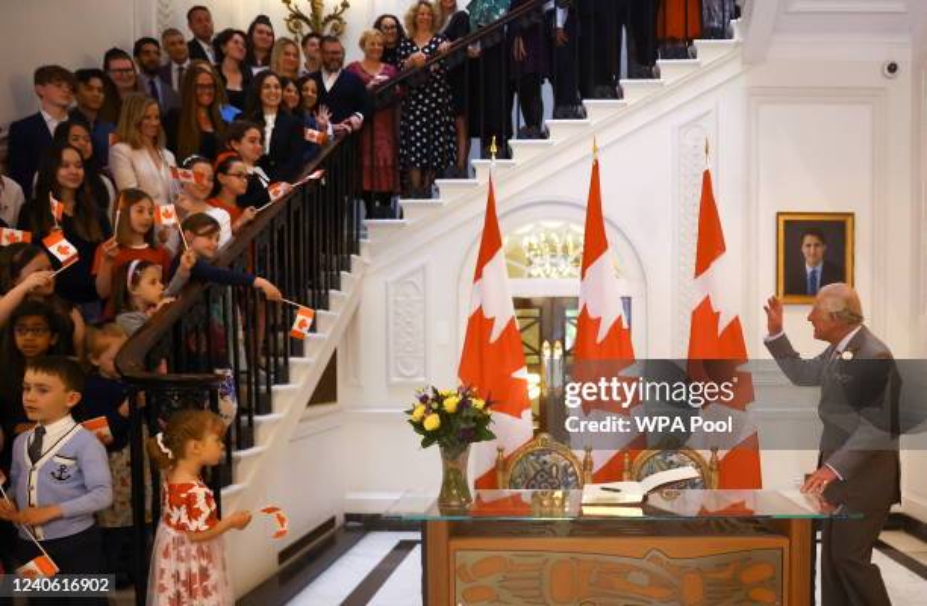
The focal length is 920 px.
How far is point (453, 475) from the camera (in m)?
3.408
